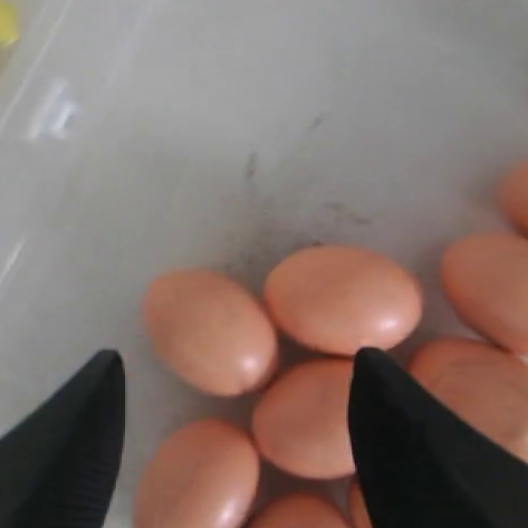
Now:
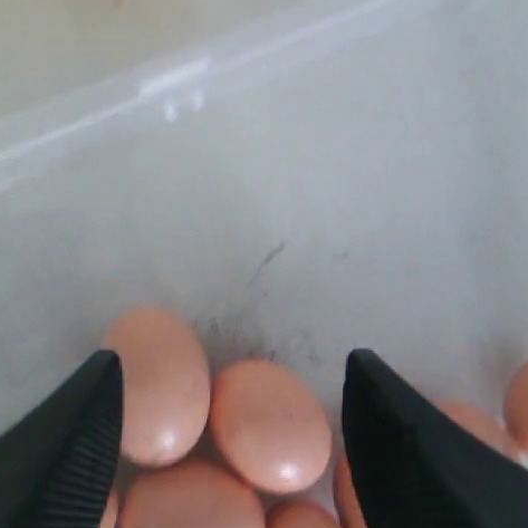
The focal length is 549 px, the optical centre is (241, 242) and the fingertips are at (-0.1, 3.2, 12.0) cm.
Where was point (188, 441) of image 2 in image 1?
[264, 357]
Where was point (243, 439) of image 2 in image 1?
[319, 328]
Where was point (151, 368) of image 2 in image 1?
[192, 321]
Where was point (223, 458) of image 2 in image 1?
[312, 350]
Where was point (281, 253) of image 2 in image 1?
[259, 160]
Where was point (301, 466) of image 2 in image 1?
[396, 318]
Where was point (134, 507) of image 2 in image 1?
[262, 429]
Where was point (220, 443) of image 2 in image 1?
[301, 342]
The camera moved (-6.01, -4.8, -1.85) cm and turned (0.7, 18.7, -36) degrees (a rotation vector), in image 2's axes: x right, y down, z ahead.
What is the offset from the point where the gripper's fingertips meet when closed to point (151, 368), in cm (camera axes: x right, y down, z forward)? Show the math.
In image 1: (192, 321)
Lens distortion: small
With the camera's turn undone = (192, 321) rotated by (-0.7, -18.7, 36) degrees = (-34, 229)
Shift in x = -34 - 151 = -185 px
Pixels from centre = -34 - 241 = -275 px
Depth = (focal length · move right - pixels from centre · move ahead) / shift = (549 · (-6.01) - (-275) · (-1.85)) / (-185) = (-3299.49 - 508.75) / (-185) = -3808.24 / (-185) = 20.6 cm
Right of the camera = (x - centre x) · depth / focal length = (151 - 241) · 20.6 / 549 = -3.4 cm
Down from the camera = (y - centre y) · depth / focal length = (368 - 242) · 20.6 / 549 = 4.7 cm
Offset = (right, down, depth) - fingertips = (-3.4, 4.7, 20.6) - (-0.1, 3.2, 12.0) = (-3.3, 1.5, 8.6) cm
Between the fingers? no
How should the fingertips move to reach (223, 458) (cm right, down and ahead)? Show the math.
In image 1: (312, 350)
Lens distortion: small
With the camera's turn undone = (312, 350) rotated by (-0.7, -18.7, 36) degrees = (60, 326)
Shift in x = 60 - 223 = -163 px
Pixels from centre = 60 - 241 = -181 px
Depth = (focal length · move right - pixels from centre · move ahead) / shift = (549 · (-6.01) - (-181) · (-1.85)) / (-163) = (-3299.49 - 334.85) / (-163) = -3634.34 / (-163) = 22.3 cm
Right of the camera = (x - centre x) · depth / focal length = (223 - 241) · 22.3 / 549 = -0.7 cm
Down from the camera = (y - centre y) · depth / focal length = (458 - 242) · 22.3 / 549 = 8.8 cm
Offset = (right, down, depth) - fingertips = (-0.7, 8.8, 22.3) - (-0.1, 3.2, 12.0) = (-0.6, 5.6, 10.3) cm
Between the fingers? no
